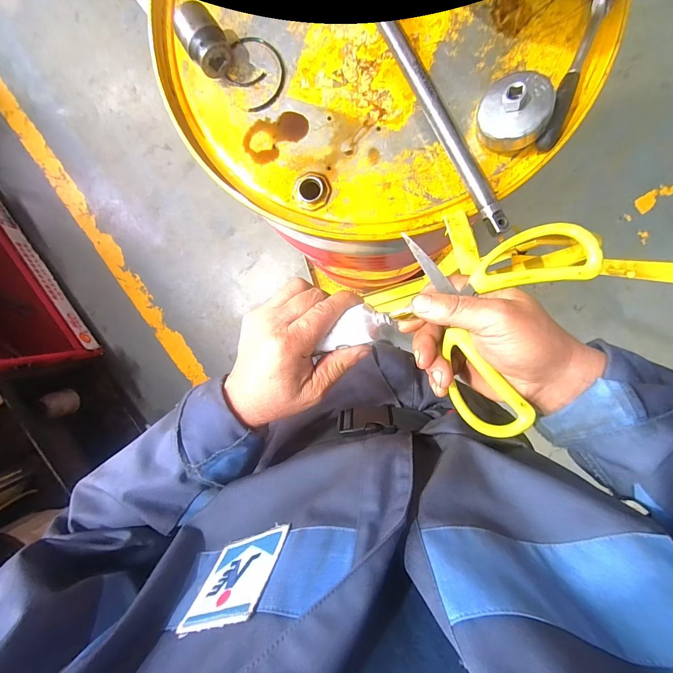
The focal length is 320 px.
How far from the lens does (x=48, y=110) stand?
4.627 feet

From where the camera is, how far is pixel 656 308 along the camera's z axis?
1243 mm

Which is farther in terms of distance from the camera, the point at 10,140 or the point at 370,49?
the point at 10,140

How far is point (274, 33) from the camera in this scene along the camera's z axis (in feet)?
1.374

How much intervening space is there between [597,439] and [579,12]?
19.15 inches

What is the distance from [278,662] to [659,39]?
189.1 centimetres

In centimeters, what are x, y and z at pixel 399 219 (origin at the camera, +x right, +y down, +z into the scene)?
(8.1, -14.9, 41.3)

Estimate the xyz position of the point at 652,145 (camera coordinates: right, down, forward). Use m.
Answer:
(1.139, -0.689, 1.166)

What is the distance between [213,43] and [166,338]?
124.5cm

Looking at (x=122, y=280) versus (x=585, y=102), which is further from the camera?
(x=122, y=280)

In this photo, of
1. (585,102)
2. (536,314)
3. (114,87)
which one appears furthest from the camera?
(114,87)

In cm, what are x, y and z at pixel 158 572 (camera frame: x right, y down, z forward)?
(-12.4, 16.5, 22.5)

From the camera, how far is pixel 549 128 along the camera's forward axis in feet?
1.199

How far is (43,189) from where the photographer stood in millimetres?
1428

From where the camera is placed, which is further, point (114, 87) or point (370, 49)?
point (114, 87)

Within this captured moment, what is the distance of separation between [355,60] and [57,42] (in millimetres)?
1781

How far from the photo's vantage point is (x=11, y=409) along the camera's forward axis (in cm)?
108.2

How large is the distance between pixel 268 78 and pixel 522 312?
1.446 ft

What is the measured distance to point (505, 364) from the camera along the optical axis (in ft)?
0.717

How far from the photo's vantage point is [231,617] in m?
0.178

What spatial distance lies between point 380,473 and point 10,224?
198.5 cm

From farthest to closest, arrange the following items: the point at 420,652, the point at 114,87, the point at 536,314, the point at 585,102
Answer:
the point at 114,87 > the point at 585,102 > the point at 536,314 > the point at 420,652

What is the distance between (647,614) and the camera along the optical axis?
15.6 cm
